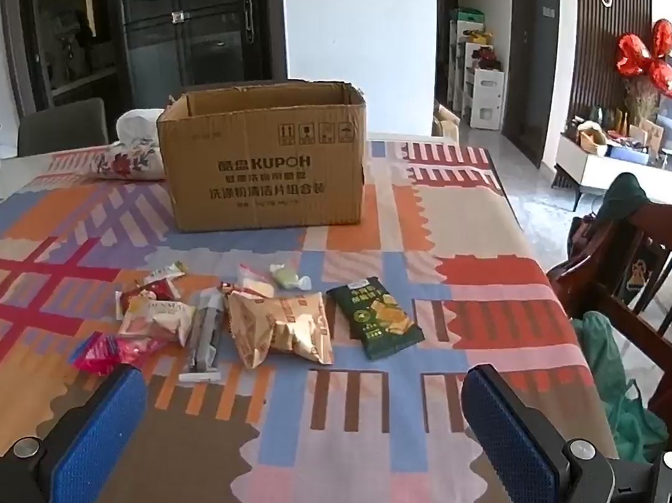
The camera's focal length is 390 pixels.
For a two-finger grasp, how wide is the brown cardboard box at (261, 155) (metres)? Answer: About 0.225m
